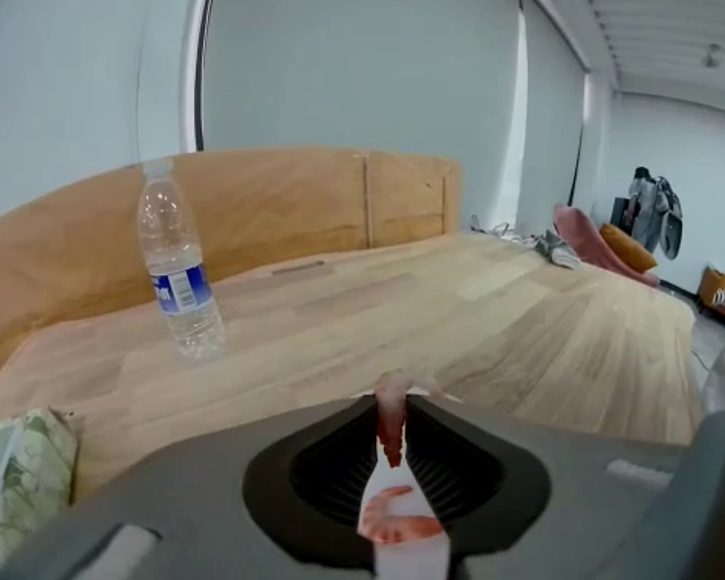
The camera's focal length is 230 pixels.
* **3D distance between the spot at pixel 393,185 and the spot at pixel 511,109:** 54.0 inches
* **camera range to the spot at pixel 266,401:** 8.2 inches
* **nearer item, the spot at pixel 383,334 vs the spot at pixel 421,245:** The spot at pixel 383,334
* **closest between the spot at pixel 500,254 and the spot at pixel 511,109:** The spot at pixel 500,254
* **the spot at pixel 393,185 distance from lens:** 26.2 inches
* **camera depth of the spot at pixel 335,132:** 29.7 inches
